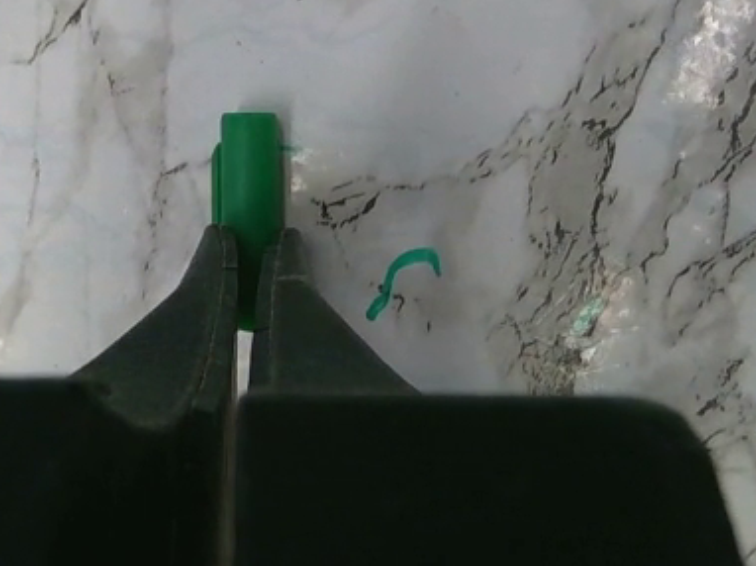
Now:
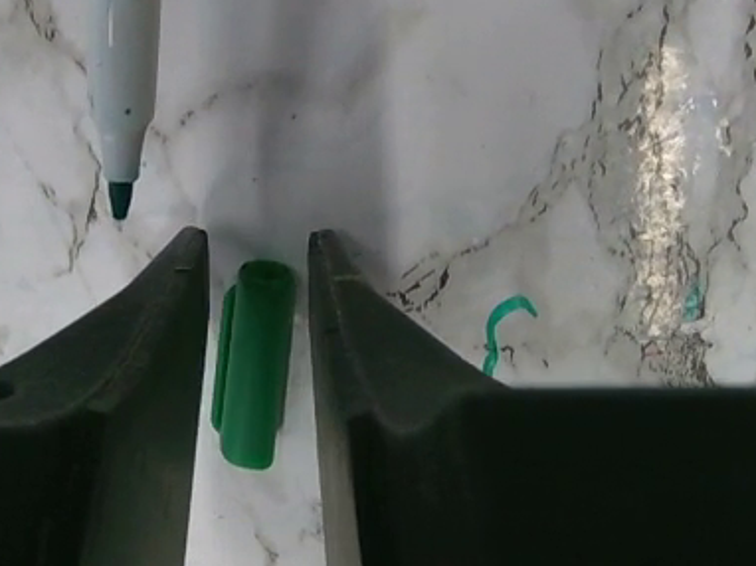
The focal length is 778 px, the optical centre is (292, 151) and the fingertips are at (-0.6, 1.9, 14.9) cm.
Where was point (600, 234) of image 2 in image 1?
[528, 219]
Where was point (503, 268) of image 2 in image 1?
[427, 216]
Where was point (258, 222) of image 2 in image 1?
[226, 82]
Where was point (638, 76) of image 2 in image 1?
[617, 83]
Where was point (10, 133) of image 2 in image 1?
out of view
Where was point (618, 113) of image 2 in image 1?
[587, 111]
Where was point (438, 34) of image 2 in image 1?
out of view
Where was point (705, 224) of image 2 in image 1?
[624, 246]
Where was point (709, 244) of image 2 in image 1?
[621, 267]
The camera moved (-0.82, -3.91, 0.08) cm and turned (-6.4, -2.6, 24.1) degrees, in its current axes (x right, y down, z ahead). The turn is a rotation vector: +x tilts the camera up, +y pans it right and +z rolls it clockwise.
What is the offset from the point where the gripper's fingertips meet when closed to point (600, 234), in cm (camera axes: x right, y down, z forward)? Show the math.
Match in image 1: (528, 219)
Lens distortion: small
With the camera's turn undone = (528, 219) rotated by (6.4, 2.6, -24.1) degrees = (556, 23)
Parallax in y = 23 - 234 = -211 px
Pixels from centre = 23 - 151 = -128 px
Depth = (focal length * move down - pixels from centre * move ahead) / parallax = (778 * (-3.91) - (-128) * 0.08) / (-211) = (-3041.98 - (-10.24)) / (-211) = -3031.74 / (-211) = 14.4 cm
Right of the camera = (x - centre x) * depth / focal length = (600 - 292) * 14.4 / 778 = 5.7 cm
Down from the camera = (y - centre y) * depth / focal length = (234 - 151) * 14.4 / 778 = 1.5 cm
Offset = (right, down, depth) - fingertips = (5.7, 1.5, 14.4) - (-0.6, 1.9, 14.9) = (6.3, -0.4, -0.5) cm
Is that point where the fingertips would close? no
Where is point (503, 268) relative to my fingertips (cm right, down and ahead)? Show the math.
Match in image 1: (427, 216)
Lens distortion: small
With the camera's turn undone = (427, 216) rotated by (6.4, 2.6, -24.1) degrees = (460, 63)
Parallax in y = 63 - 268 = -205 px
Pixels from centre = 63 - 151 = -88 px
Depth = (focal length * move down - pixels from centre * move ahead) / parallax = (778 * (-3.91) - (-88) * 0.08) / (-205) = (-3041.98 - (-7.04)) / (-205) = -3034.94 / (-205) = 14.8 cm
Right of the camera = (x - centre x) * depth / focal length = (503 - 292) * 14.8 / 778 = 4.0 cm
Down from the camera = (y - centre y) * depth / focal length = (268 - 151) * 14.8 / 778 = 2.2 cm
Offset = (right, down, depth) - fingertips = (4.0, 2.2, 14.8) - (-0.6, 1.9, 14.9) = (4.6, 0.3, -0.1) cm
Is that point where the fingertips would close? maybe
